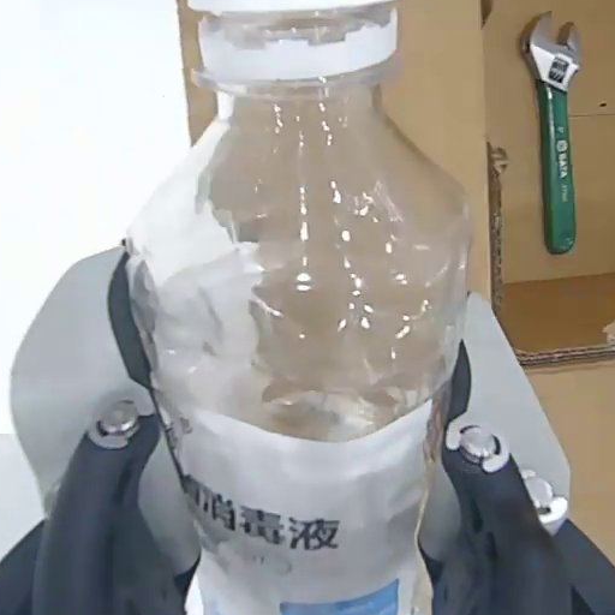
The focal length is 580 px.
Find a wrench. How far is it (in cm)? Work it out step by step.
Location: (554, 59)
Opposite edges: (545, 12), (575, 244)
Span in the image = sqrt((575 - 545)**2 + (244 - 12)**2) = 234 px
Actual span ~ 15.2 cm
Depth = focal length * actual span / span in the image = 580 * 15.2 / 234 = 37.7 cm
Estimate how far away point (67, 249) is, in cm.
34.9
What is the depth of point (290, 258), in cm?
8.3
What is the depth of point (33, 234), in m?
0.346
